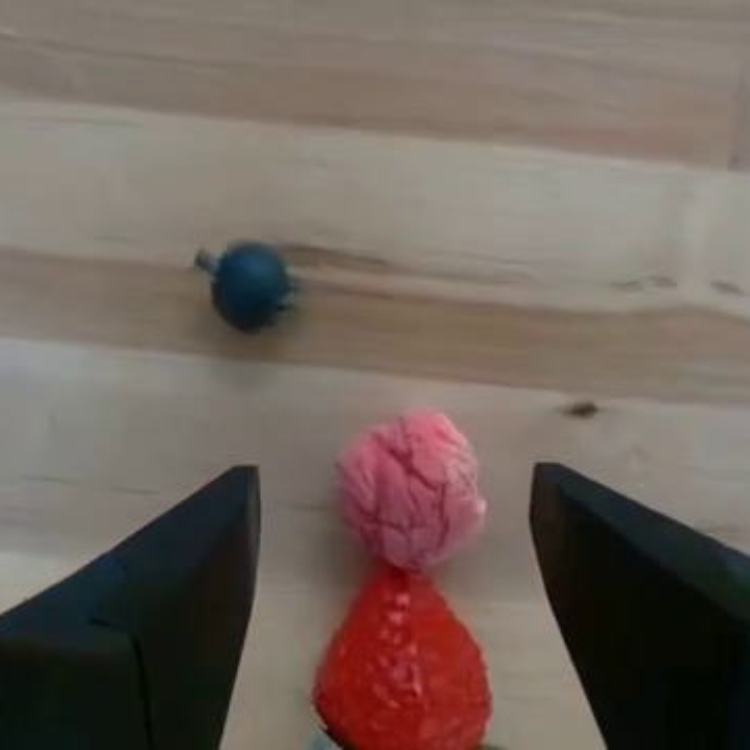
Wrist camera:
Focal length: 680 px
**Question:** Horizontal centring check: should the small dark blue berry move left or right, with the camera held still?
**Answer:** right

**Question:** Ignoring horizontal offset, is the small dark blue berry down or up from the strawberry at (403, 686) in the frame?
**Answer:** up

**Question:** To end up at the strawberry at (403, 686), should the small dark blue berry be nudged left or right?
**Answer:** right

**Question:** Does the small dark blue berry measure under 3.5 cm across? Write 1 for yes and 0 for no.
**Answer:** 1

